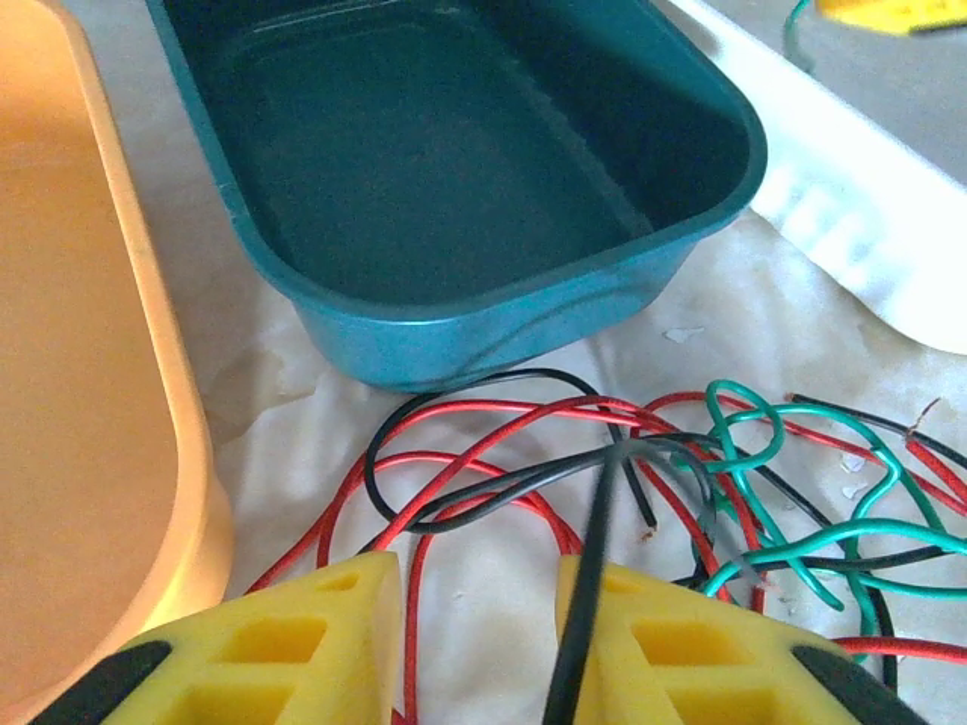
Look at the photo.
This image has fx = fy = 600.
Given that the teal bin at pixel (469, 182) won't move, must the orange bin at pixel (115, 524) go left or right to reach it?
Options: left | right
right
Can you tell me whether moving the gripper 8.9 cm forward would leave its fingertips short of the teal bin at pixel (469, 182)?
Options: No | Yes
Yes
To get the orange bin at pixel (115, 524) onto the teal bin at pixel (469, 182), is the required image direction down or up?
Options: down | up
up
Would the fingertips stop short of the orange bin at pixel (115, 524) with the gripper advancing 3.1 cm?
Options: Yes | No
Yes
